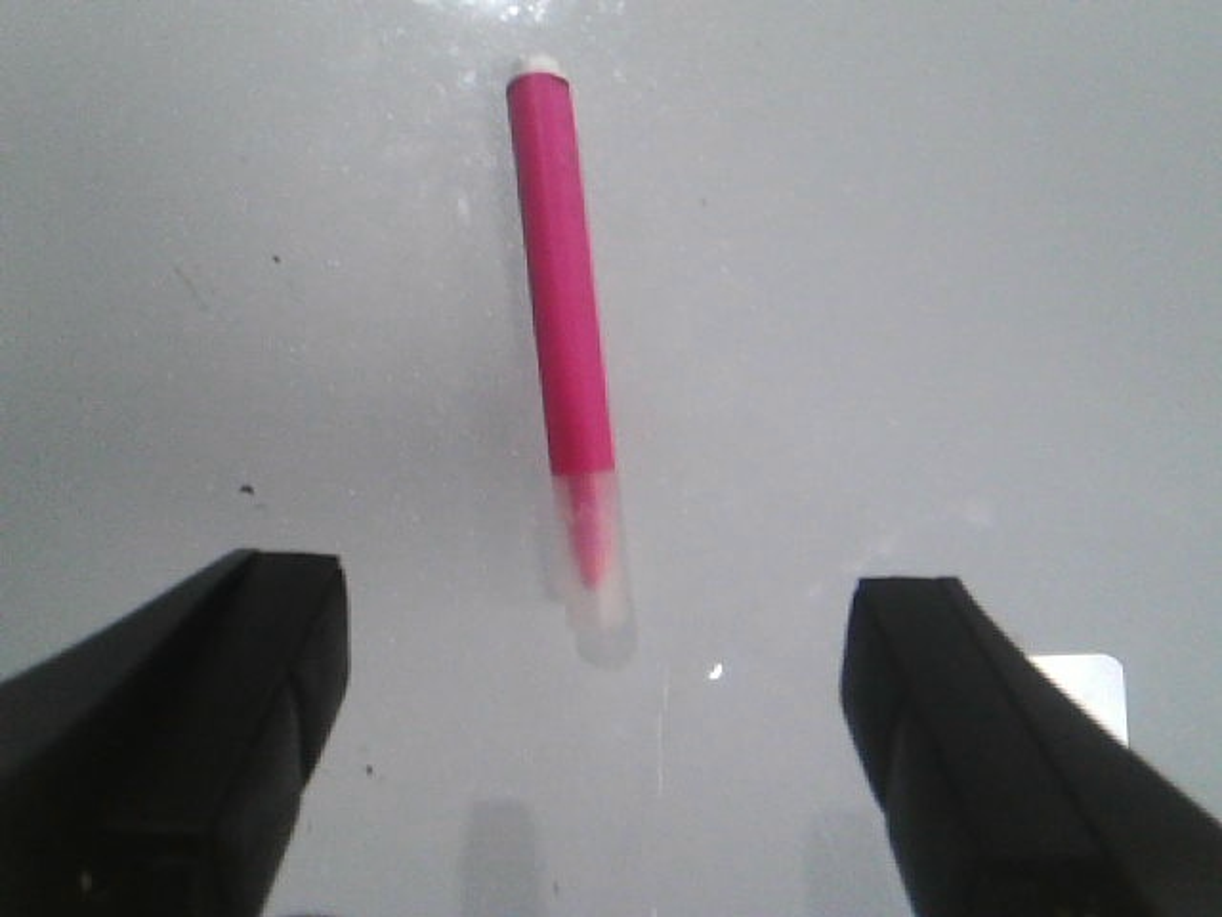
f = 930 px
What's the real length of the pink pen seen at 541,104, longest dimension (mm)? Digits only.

139

